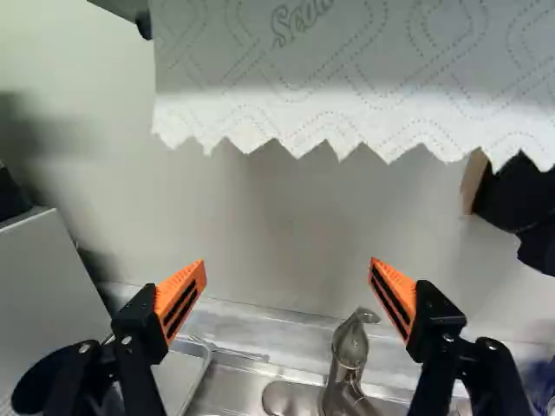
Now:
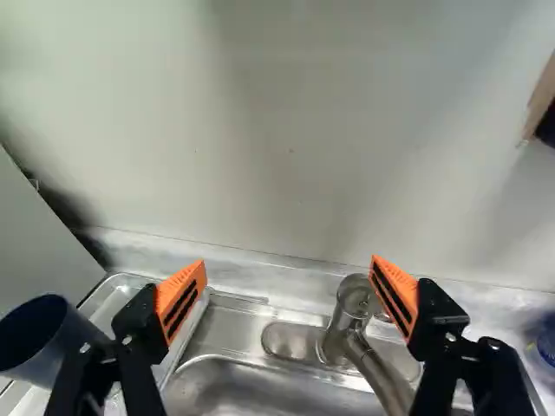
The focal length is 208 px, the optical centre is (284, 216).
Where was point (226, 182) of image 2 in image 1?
[238, 244]
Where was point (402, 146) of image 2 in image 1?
[374, 220]
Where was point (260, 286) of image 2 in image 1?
[262, 343]
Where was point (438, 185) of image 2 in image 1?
[407, 248]
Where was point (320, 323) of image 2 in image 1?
[319, 382]
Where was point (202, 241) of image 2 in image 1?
[210, 296]
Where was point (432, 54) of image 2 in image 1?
[384, 162]
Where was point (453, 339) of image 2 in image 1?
on the gripper
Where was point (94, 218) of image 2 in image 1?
[118, 274]
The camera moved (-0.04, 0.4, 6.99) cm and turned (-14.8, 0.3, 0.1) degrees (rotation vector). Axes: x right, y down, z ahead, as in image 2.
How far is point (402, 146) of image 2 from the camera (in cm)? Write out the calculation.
Match in image 1: (374, 220)
Lens distortion: small
With the camera's turn undone = (374, 220) rotated by (14.8, -0.3, -0.1) degrees = (375, 165)
Disparity in x = 375 - 402 = -27 px
Pixels from centre = 375 - 284 = 91 px
Depth = (focal length * move right - pixels from centre * move ahead) / disparity = (208 * (-0.04) - 91 * 6.99) / (-27) = (-8.32 - 636.09) / (-27) = -644.41 / (-27) = 23.9 cm
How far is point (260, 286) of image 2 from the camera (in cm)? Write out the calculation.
Match in image 1: (262, 343)
Lens distortion: small
With the camera's turn undone = (262, 343) rotated by (14.8, -0.3, -0.1) degrees = (264, 278)
Disparity in y = 278 - 286 = -8 px, too small to triangulate
Estimated depth ≈ 41.9 cm
